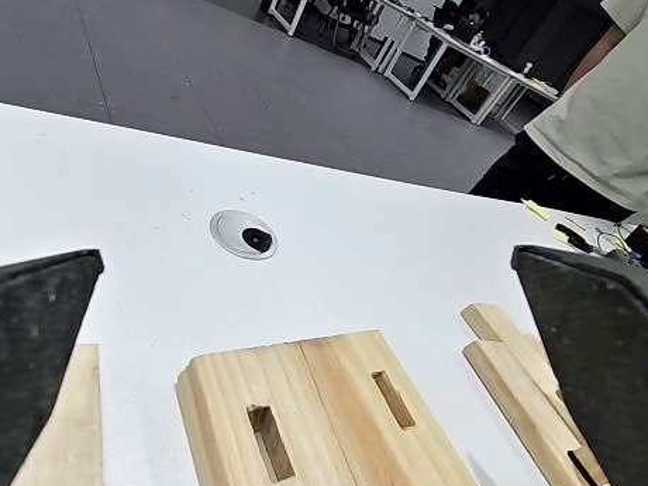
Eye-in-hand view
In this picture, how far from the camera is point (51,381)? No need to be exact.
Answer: Somewhere near 3 in.
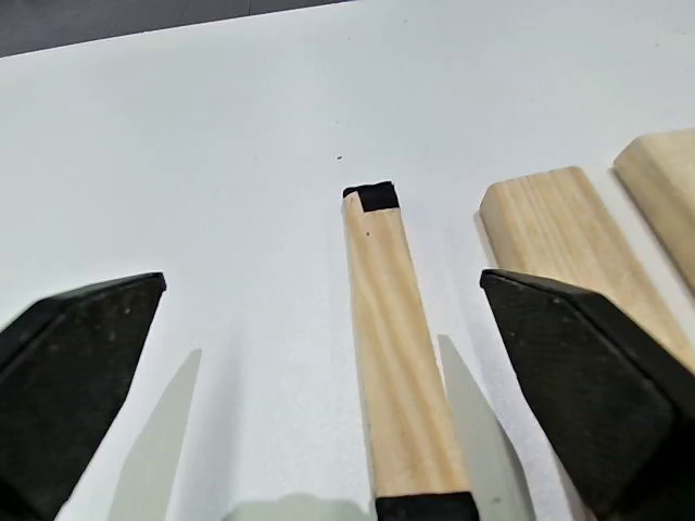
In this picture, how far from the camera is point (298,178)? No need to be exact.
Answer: Somewhere near 8 in.
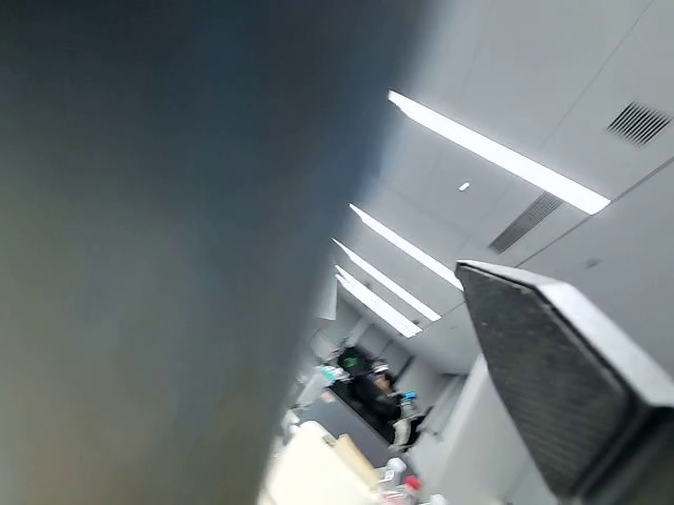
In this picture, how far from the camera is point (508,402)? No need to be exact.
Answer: Somewhere near 3 in.
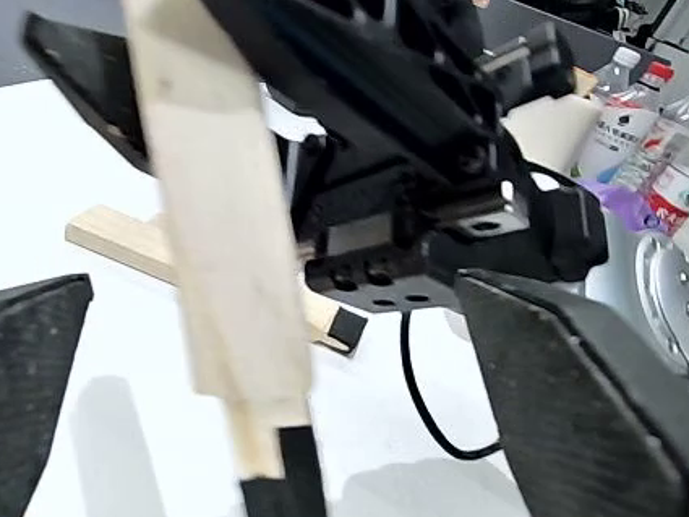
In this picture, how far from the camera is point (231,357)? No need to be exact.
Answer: Somewhere near 4 in.
